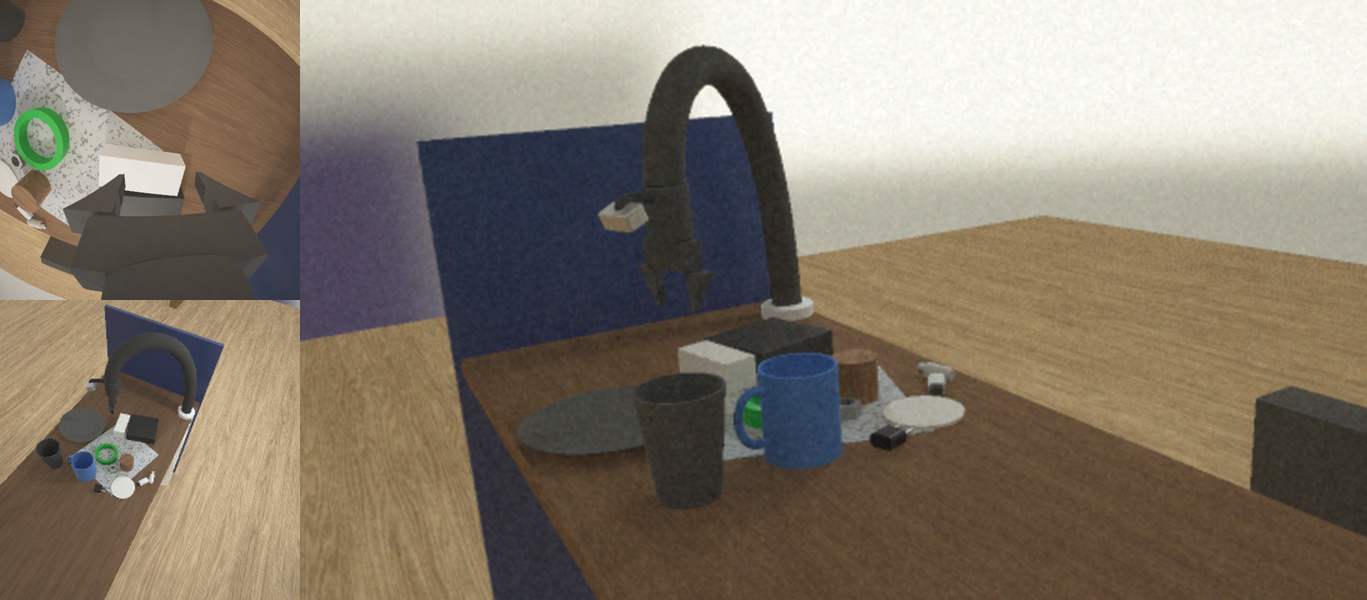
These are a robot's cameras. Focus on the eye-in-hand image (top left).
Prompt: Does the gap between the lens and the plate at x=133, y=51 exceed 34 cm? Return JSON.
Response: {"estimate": false}

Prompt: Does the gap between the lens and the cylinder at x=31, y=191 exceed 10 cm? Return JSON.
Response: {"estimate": true}

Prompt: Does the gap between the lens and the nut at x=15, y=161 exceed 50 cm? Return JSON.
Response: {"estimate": false}

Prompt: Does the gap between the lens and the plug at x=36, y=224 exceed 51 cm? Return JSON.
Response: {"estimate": false}

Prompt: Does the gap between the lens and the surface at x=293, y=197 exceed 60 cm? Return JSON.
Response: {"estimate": false}

